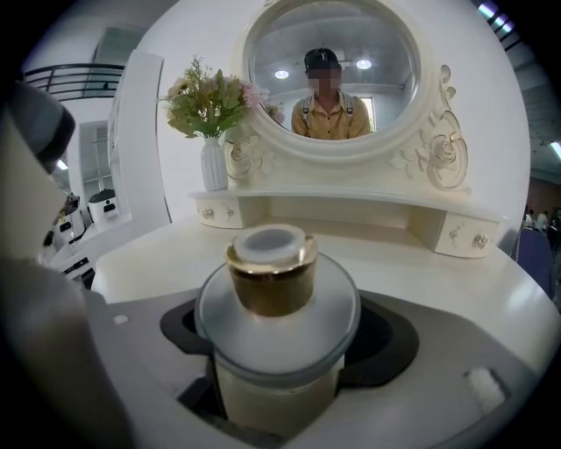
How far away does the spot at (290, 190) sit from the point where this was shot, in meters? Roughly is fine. roughly 0.21 m
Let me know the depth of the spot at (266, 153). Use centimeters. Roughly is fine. roughly 31 cm
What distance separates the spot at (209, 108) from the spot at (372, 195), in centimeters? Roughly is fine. roughly 37 cm
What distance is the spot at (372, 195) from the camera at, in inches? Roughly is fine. roughly 6 in
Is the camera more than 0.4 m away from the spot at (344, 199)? no
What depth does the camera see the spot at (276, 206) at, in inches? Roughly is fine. roughly 14 in
